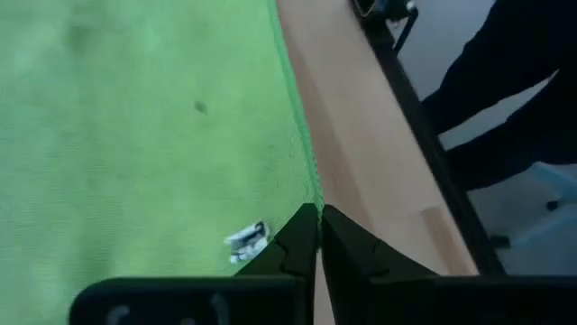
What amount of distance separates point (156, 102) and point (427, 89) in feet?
0.71

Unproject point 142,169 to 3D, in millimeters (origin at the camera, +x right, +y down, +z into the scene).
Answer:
(-92, 3, 180)

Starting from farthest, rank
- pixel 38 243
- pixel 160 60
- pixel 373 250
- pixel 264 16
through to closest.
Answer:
pixel 264 16 → pixel 160 60 → pixel 38 243 → pixel 373 250

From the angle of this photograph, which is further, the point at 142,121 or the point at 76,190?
the point at 142,121

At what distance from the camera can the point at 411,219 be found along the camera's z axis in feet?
0.67

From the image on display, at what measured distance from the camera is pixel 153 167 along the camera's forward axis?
0.595 ft

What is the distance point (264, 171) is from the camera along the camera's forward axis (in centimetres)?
19.0

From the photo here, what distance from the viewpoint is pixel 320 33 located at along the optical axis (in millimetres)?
245

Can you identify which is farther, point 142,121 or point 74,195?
point 142,121

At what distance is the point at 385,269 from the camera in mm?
60

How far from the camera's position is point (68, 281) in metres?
0.15

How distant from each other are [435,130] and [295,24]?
5.69 inches

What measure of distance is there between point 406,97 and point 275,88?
0.11 m

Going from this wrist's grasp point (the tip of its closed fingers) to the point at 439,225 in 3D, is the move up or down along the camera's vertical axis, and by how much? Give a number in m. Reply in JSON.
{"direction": "down", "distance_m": 0.023}

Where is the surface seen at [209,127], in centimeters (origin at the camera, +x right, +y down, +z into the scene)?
(-5.5, -2.5, 19.6)

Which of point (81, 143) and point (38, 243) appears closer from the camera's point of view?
point (38, 243)

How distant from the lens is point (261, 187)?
0.610ft

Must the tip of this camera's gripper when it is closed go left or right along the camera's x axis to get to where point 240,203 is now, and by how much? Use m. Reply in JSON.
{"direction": "left", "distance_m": 0.041}

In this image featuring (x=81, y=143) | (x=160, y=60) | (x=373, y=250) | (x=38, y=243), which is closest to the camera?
(x=373, y=250)

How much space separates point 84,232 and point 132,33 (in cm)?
14.0

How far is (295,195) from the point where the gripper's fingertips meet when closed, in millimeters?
78

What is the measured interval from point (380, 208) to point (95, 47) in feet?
0.74

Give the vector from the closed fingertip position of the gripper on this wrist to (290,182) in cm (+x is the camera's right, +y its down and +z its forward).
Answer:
(-1.0, -0.8, 8.0)

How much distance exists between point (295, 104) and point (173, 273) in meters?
0.13

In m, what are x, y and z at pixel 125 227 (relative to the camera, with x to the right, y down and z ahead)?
(-0.095, 0.036, 0.167)

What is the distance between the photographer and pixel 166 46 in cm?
21.0

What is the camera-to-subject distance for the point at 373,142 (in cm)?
21.8
